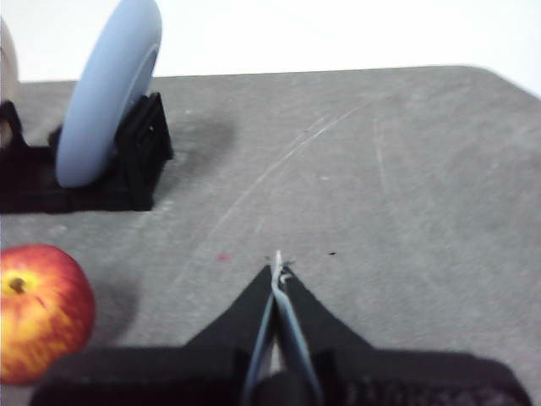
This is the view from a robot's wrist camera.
Prompt: Is the apple near (47,298) on the left or right of the gripper as seen in the photo?
Response: left

Prompt: Is the black mount near (30,189) on the left or right of the gripper as seen in the photo?
Response: left

Prompt: Report the distance the black mount near (30,189) lies ahead of the fingertips along the gripper's heading. Answer in centimetres.
Response: 26.1

Prompt: Up-down offset from the TCP line to the apple near (47,298), per the wrist camera? Answer in centimetres. Positive means down.
Response: 5.0

